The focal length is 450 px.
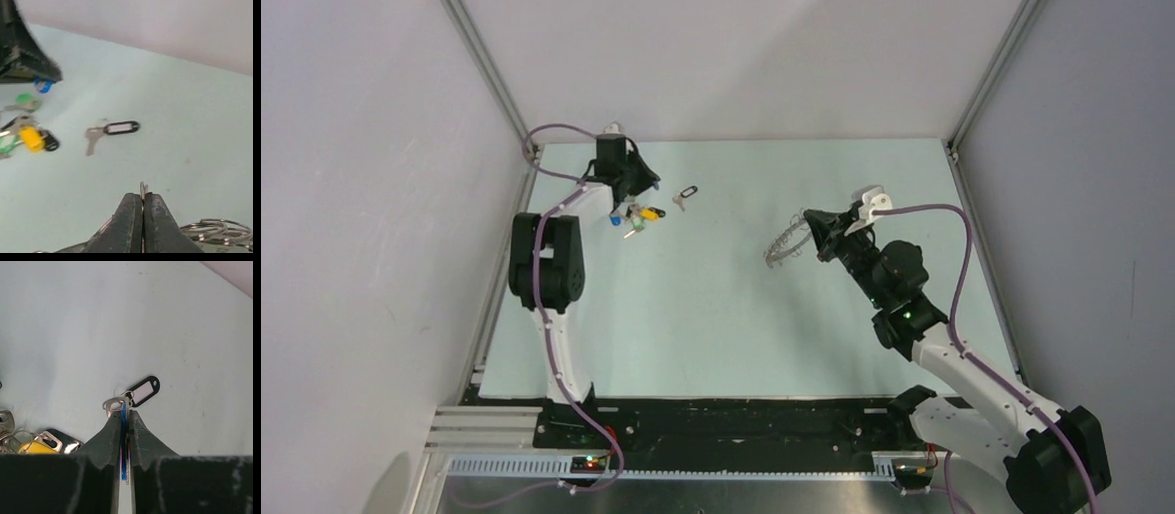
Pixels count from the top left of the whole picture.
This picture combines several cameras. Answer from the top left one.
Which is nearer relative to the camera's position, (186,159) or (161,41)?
(186,159)

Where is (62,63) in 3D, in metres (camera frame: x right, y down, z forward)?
(-0.104, -0.103, 0.749)

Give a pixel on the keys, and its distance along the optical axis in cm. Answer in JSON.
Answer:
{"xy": [92, 136], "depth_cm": 60.1}

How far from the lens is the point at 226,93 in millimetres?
633

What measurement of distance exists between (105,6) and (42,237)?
414 millimetres

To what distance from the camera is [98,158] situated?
1.871 feet

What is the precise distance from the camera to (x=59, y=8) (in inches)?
32.10

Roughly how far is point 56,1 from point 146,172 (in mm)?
409

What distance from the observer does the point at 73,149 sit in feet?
1.928

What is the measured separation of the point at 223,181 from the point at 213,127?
96 millimetres

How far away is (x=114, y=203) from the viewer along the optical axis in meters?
0.509

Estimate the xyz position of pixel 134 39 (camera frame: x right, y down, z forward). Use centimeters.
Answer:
(1.4, -14.4, 75.5)

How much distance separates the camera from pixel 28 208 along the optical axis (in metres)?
0.523

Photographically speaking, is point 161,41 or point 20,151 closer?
point 20,151

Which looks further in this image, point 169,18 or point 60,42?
point 60,42

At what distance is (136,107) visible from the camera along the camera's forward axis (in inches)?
25.04

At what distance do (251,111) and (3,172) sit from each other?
1.101 ft

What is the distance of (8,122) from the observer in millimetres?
644
